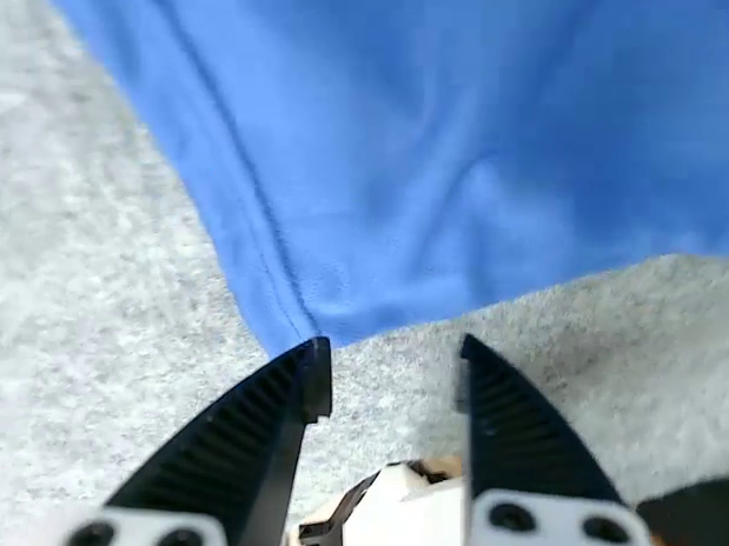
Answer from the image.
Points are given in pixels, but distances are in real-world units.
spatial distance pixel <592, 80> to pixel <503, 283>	6.8 centimeters
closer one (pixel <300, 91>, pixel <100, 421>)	pixel <300, 91>
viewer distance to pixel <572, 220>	16.9 centimeters
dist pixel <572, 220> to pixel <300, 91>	9.2 centimeters
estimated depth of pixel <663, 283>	19.5 centimeters
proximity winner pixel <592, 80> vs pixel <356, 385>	pixel <592, 80>
